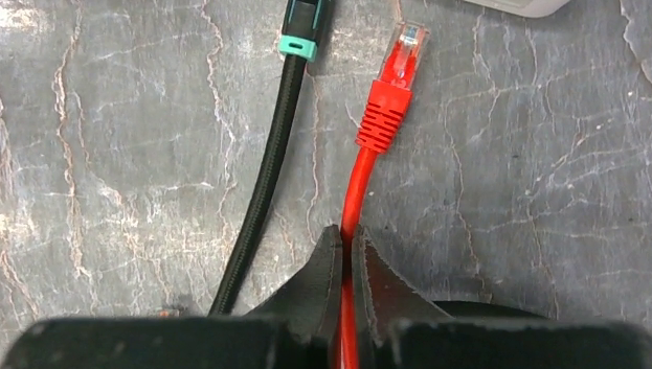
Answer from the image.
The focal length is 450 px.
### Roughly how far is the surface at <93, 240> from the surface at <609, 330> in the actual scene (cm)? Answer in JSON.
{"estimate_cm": 17.7}

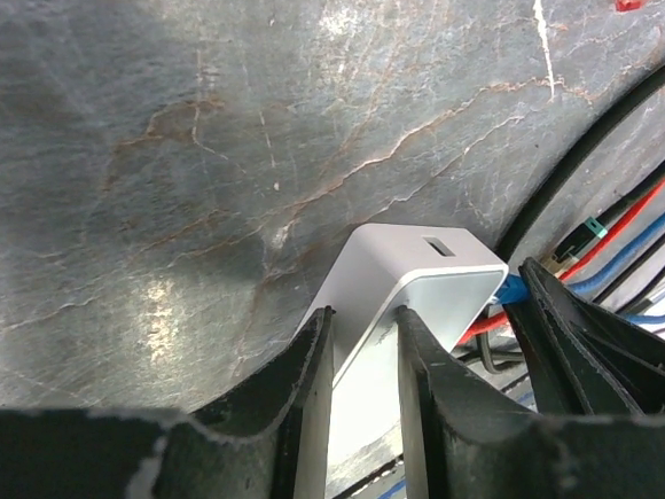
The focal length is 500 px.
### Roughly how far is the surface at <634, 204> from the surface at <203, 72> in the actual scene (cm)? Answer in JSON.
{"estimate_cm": 29.0}

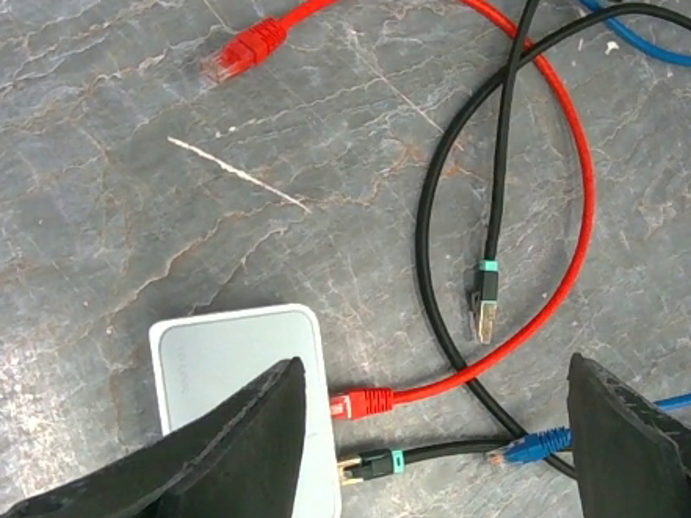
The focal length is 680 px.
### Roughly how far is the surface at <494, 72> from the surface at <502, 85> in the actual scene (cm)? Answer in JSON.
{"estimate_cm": 0.8}

